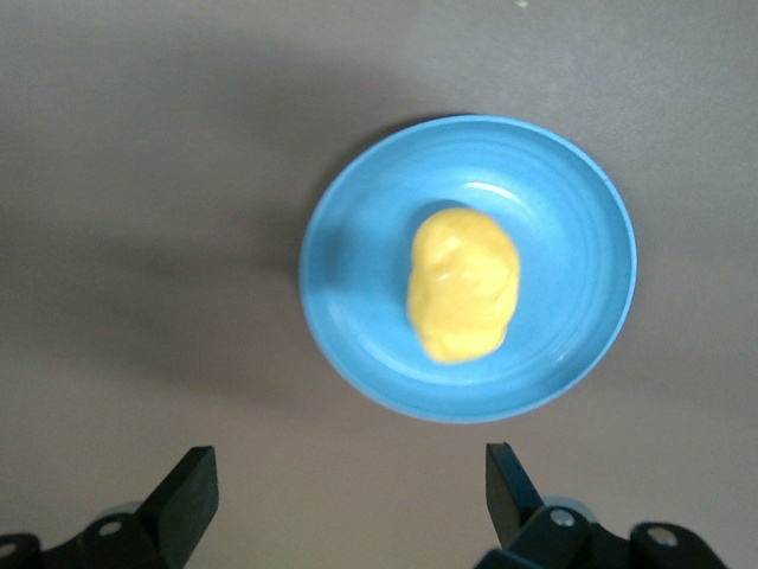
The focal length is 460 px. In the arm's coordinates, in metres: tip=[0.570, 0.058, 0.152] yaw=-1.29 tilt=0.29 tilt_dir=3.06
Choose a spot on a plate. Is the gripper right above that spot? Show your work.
Plate: at (501, 166)
Where the gripper would land: (386, 292)
Offset right in the picture: about 0.068 m
Offset up in the picture: about 0.079 m
Picture right, in the arm's axes = (cos(yaw), sin(yaw)) = (cos(-1.29), sin(-1.29)) = (0.277, -0.961)
Picture up, in the arm's axes = (-sin(yaw), cos(yaw)) = (0.961, 0.277)
Move = offset right * picture right + offset up * picture up = 0.068 * (0.277, -0.961) + 0.079 * (0.961, 0.277) = (0.095, -0.043) m
Target = tip + move = (0.570, 0.058) + (0.095, -0.043) = (0.665, 0.015) m
Distance to move = sqrt(0.095^2 + (-0.043)^2) = 0.104 m
Lined up (within 0.02 m)? 0.104 >= 0.02, so no
